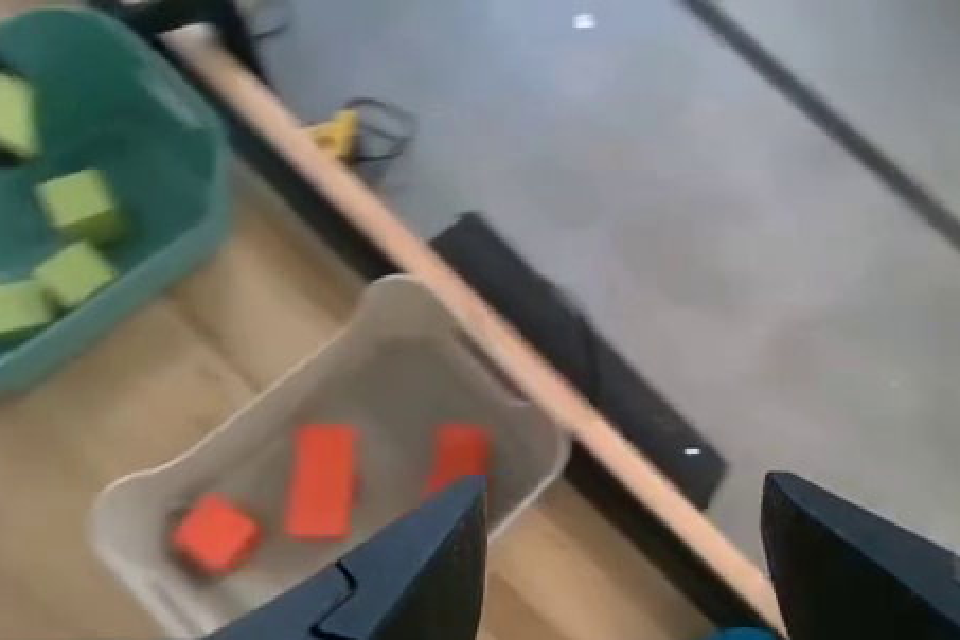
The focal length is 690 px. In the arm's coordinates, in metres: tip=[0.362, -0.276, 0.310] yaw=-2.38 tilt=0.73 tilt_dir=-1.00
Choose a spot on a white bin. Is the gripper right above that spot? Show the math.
White bin: at (386, 382)
Spot straight below the gripper: (496, 600)
Gap right in the picture ≈ -0.074 m
Gap up in the picture ≈ 0.128 m
Picture right, in the arm's axes = (cos(yaw), sin(yaw)) = (cos(-2.38), sin(-2.38)) = (-0.724, -0.690)
Picture up, in the arm's axes = (-sin(yaw), cos(yaw)) = (0.690, -0.724)
Move = gap right × picture right + gap up × picture up = -0.074 × (-0.724, -0.690) + 0.128 × (0.690, -0.724) = (0.142, -0.042) m
New position = tip + move = (0.362, -0.276) + (0.142, -0.042) = (0.504, -0.318) m
Distance to move = √(0.142² + (-0.042)²) = 0.148 m
Lined up (within 0.02 m)? 0.148 ≥ 0.02, so no
